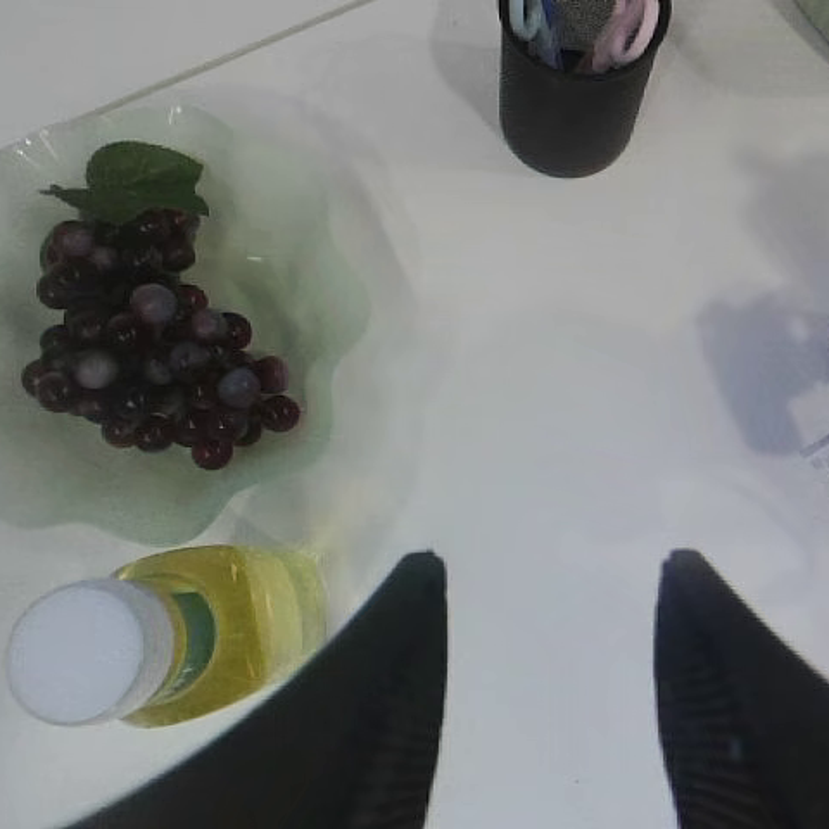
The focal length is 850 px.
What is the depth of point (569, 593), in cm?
44.8
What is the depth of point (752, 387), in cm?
47.8
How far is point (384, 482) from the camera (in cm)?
45.7
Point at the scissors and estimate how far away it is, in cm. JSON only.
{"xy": [627, 33], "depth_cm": 40.4}
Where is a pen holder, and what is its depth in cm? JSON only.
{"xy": [569, 120], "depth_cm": 44.2}
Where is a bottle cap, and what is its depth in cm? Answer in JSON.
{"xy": [90, 648], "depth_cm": 23.9}
